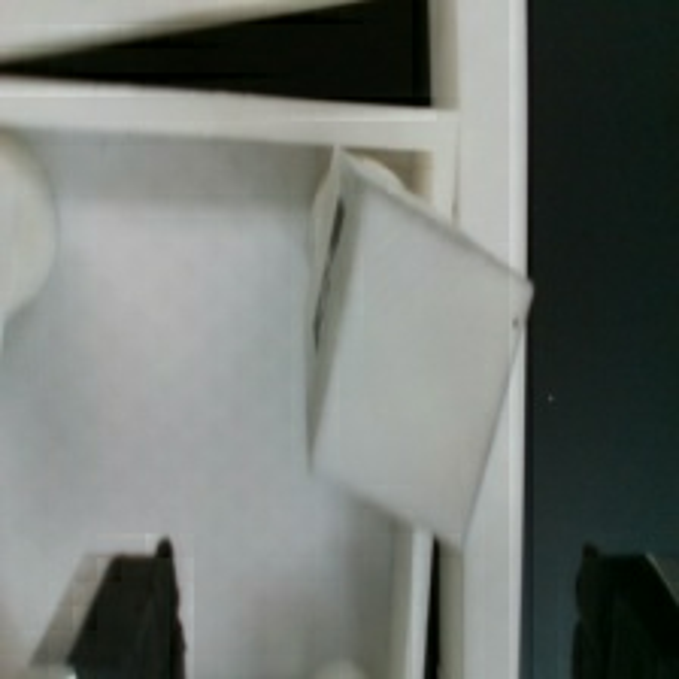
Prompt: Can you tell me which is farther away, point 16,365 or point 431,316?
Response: point 16,365

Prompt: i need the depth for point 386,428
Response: 3.4 inches

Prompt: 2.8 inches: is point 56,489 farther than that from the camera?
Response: yep

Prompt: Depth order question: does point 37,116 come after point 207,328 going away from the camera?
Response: nope

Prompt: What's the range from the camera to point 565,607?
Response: 8.0 inches

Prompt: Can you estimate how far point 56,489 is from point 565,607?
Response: 7.9 inches

